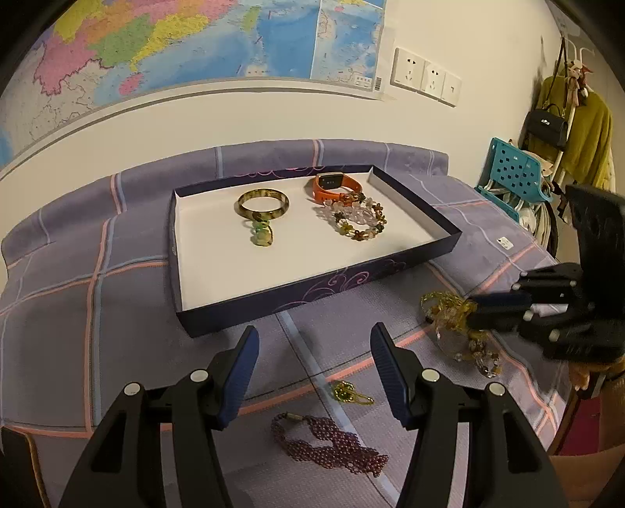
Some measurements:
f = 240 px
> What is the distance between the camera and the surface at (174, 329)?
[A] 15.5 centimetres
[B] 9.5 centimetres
[A]
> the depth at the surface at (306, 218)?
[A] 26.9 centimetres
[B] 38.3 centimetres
[A]
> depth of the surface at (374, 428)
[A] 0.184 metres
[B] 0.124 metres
[B]
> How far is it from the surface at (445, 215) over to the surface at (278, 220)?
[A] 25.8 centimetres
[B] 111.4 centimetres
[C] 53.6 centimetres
[A]
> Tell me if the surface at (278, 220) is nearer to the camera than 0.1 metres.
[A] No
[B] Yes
[A]
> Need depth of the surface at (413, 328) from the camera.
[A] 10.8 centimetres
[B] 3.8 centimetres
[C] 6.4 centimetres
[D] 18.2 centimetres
[D]
